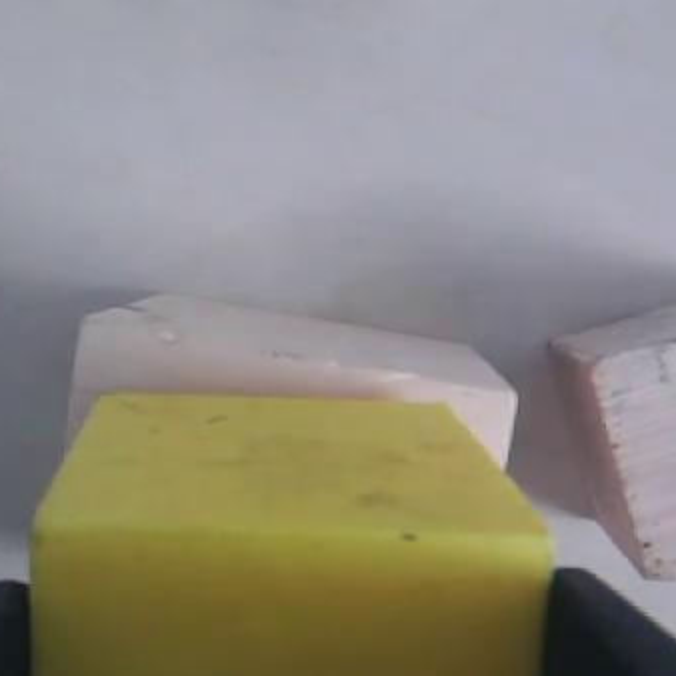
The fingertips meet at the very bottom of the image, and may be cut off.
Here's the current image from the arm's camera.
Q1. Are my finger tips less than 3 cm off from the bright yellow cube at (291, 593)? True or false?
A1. true

